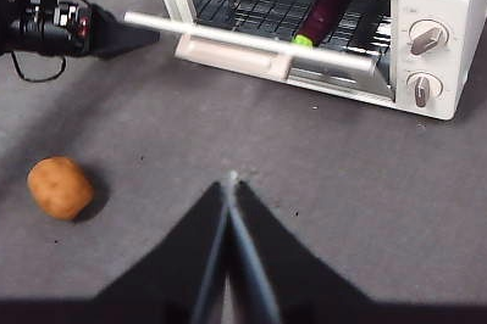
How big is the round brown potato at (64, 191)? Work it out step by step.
Real span ≈ 7.7 cm
Edges: (38, 164), (81, 210)
Span in pixels = √((81 − 38)² + (210 − 164)²) = 63 px
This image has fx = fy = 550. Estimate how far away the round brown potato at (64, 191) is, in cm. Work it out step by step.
Distance from the camera = focal length × real span ÷ span in pixels = 550 × 7.7 ÷ 63 = 67.2 cm
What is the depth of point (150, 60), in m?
0.82
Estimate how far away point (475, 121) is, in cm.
65.0
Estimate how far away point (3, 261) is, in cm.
63.6
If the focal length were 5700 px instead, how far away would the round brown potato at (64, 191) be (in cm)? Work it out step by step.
Distance from the camera = focal length × real span ÷ span in pixels = 5700 × 7.7 ÷ 63 = 696.7 cm
